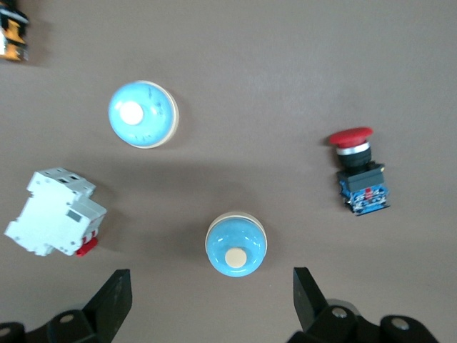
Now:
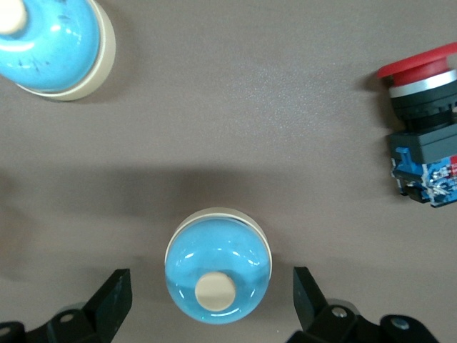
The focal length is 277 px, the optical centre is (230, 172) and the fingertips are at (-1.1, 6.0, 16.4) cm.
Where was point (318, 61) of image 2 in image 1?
[297, 127]
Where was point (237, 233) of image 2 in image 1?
[247, 227]
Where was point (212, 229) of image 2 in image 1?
[233, 225]
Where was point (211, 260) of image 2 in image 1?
[233, 241]
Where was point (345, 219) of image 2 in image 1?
[311, 220]
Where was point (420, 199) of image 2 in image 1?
[352, 210]
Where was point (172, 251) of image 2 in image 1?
[210, 236]
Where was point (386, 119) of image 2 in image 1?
[336, 163]
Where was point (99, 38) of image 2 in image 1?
[173, 117]
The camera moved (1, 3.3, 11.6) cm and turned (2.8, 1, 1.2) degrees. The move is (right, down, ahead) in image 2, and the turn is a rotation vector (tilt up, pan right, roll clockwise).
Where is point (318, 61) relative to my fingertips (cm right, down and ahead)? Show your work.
Same point in image 1: (297, 127)
Lens distortion: small
Corrected for the turn = (297, 127) rotated by (-2.8, -1, -1.2) degrees = (291, 140)
Disparity in y = 140 − 61 = 79 px
Pixels from centre = 140 − 172 = -32 px
Depth = (focal length × move down − pixels from centre × move ahead) / disparity = (277 × 3.3 − (-32) × 11.6) / 79 = (914.1 − (-371.2)) / 79 = 1285.3 / 79 = 16.3 cm
Right of the camera = (x − centre x) × depth / focal length = (318 − 230) × 16.3 / 277 = 5.2 cm
Down from the camera = (y − centre y) × depth / focal length = (61 − 172) × 16.3 / 277 = -6.5 cm
From the fingertips = (right, down, depth) − fingertips = (5.2, -6.5, 16.3) − (-1.1, 6.0, 16.4) = (6.3, -12.5, -0.1) cm
Is that point where the fingertips would close? no
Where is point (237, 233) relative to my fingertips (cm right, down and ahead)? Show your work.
Same point in image 1: (247, 227)
Lens distortion: small
Corrected for the turn = (247, 227) rotated by (-2.8, -1, -1.2) degrees = (244, 241)
Disparity in y = 241 − 233 = 8 px, too small to triangulate
Depth by eye ≈ 14.5 cm
Right of the camera = (x − centre x) × depth / focal length = (237 − 230) × 14.5 / 277 = 0.4 cm
Down from the camera = (y − centre y) × depth / focal length = (233 − 172) × 14.5 / 277 = 3.2 cm
From the fingertips = (right, down, depth) − fingertips = (0.4, 3.2, 14.5) − (-1.1, 6.0, 16.4) = (1.5, -2.8, -1.9) cm
Is that point where the fingertips would close? no
